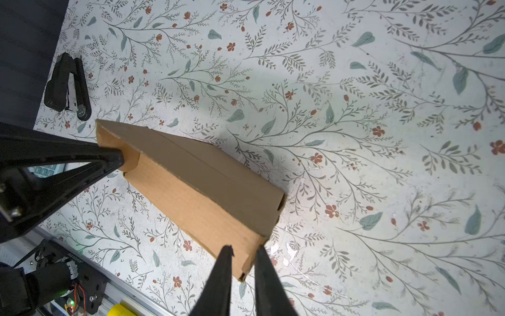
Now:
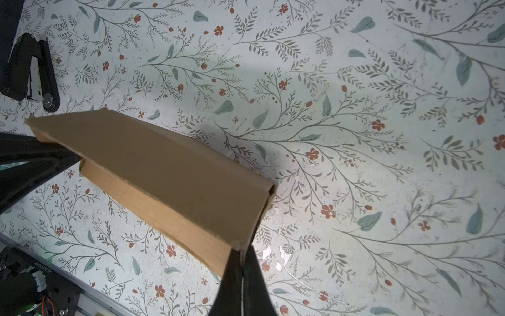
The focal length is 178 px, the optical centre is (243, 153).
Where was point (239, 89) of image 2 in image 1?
[249, 99]
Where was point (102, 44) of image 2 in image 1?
[128, 60]
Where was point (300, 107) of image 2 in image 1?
[305, 115]
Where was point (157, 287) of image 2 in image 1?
[175, 278]
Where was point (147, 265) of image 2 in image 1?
[166, 258]
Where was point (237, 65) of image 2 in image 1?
[248, 77]
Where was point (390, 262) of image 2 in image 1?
[391, 260]
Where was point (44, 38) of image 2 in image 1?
[79, 56]
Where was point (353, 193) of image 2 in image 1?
[355, 195]
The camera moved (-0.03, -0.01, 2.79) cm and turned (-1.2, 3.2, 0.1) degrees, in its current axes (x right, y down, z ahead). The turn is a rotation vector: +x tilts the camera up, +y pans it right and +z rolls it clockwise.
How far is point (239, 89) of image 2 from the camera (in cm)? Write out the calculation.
In image 1: (249, 99)
Lens distortion: small
With the camera's turn undone = (249, 99) rotated by (1.2, -3.2, -0.1) degrees = (239, 95)
Parallax in y = 95 - 89 = 6 px, too small to triangulate
Estimated depth ~ 28.4 cm
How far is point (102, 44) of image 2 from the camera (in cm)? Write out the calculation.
In image 1: (128, 60)
Lens distortion: small, but non-square pixels can throw off triangulation
Estimated depth ~ 35.4 cm
